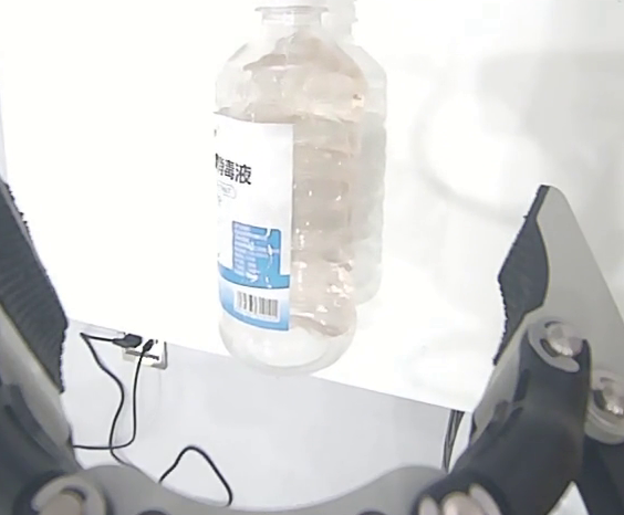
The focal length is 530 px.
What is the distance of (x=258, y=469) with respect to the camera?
46.31 inches

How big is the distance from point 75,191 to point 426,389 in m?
0.233

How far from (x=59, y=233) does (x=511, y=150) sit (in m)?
0.272

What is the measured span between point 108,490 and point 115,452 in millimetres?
1353

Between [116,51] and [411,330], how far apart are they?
21.9 cm

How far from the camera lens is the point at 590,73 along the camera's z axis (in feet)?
0.722

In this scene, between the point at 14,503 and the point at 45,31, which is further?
the point at 45,31

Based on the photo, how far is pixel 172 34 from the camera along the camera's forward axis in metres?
0.261

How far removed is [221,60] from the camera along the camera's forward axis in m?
0.259

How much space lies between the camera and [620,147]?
0.229 meters

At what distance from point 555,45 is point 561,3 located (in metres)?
0.017

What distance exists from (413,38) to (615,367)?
0.180 meters

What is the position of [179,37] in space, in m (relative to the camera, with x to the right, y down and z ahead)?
(-0.069, -0.115, 0.260)

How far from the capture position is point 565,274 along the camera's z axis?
106mm

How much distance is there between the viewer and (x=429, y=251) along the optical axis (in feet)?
0.884

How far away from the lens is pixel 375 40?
23.6 centimetres

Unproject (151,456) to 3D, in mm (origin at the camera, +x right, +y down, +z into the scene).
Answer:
(-364, 448, 1246)

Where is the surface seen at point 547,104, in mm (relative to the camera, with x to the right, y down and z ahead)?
(103, -66, 229)

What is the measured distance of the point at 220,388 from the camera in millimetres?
1132
